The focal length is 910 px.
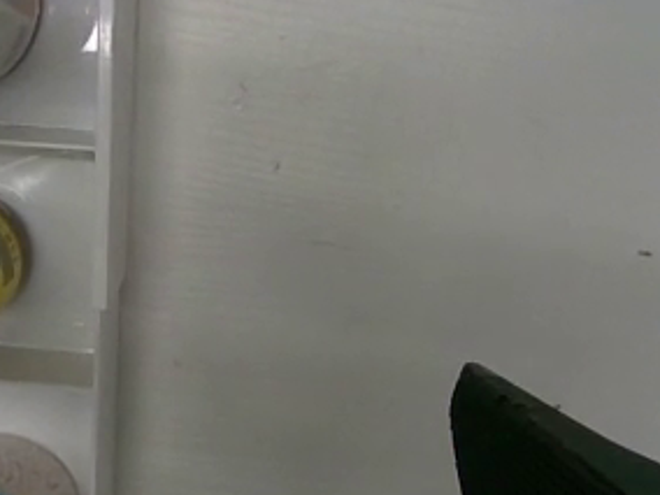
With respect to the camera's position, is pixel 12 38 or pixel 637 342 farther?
pixel 637 342

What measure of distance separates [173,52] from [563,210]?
14.0 cm

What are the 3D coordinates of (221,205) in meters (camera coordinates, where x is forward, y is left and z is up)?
(0.313, 0.038, 0.014)

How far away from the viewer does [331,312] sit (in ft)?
1.06

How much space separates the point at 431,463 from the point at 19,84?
0.648ft

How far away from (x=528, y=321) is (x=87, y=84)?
0.17 metres

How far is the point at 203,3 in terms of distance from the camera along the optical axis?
29.7cm

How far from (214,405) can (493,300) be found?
0.11m

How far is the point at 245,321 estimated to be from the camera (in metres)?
0.32

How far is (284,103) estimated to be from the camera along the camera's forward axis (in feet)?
1.00

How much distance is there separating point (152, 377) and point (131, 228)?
0.183 ft

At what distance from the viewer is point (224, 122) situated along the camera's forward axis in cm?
30.6

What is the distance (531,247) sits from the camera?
0.32 m

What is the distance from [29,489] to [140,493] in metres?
0.05

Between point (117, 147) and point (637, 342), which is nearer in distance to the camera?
point (117, 147)

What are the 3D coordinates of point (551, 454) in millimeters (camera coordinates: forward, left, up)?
(108, -25, -24)

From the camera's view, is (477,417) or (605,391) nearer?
(477,417)

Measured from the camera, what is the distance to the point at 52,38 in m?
0.29

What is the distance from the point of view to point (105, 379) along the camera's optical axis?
30.2 cm

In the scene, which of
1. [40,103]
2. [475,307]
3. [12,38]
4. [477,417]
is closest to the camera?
[477,417]

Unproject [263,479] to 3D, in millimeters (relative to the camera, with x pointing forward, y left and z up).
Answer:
(337, 25, -87)

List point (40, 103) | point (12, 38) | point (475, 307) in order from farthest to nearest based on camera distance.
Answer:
point (475, 307)
point (40, 103)
point (12, 38)

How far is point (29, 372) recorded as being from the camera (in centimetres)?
32.0
